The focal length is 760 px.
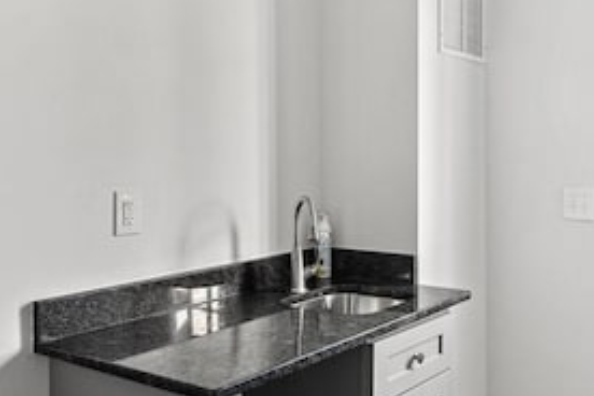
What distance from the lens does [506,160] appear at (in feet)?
9.56

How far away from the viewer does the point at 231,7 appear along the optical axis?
96.1 inches

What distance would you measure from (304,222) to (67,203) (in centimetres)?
93

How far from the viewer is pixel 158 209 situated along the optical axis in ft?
7.26

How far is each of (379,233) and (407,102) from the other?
463mm

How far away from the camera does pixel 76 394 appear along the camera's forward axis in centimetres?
188

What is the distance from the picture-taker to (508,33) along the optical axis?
290 centimetres

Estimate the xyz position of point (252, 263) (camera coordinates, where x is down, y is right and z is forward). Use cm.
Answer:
(21, -13, 250)

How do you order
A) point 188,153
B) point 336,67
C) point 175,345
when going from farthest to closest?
1. point 336,67
2. point 188,153
3. point 175,345

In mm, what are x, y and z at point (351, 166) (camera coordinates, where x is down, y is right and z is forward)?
(-109, 200, 2698)

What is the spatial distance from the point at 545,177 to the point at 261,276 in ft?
3.79

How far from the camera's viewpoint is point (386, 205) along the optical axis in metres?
2.62

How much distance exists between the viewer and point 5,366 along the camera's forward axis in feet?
6.12

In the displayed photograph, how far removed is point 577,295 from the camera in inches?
108

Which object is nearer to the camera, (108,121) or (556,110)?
(108,121)

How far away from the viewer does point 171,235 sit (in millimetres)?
2248

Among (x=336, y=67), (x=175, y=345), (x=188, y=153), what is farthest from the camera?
(x=336, y=67)

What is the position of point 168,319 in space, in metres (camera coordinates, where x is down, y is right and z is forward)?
(0.34, -0.34, 2.16)

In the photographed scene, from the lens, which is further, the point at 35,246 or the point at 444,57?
the point at 444,57

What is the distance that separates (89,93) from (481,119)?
4.99 feet

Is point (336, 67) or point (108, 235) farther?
point (336, 67)

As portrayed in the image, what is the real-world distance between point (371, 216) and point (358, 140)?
27cm

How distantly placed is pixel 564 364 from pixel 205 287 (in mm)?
1411
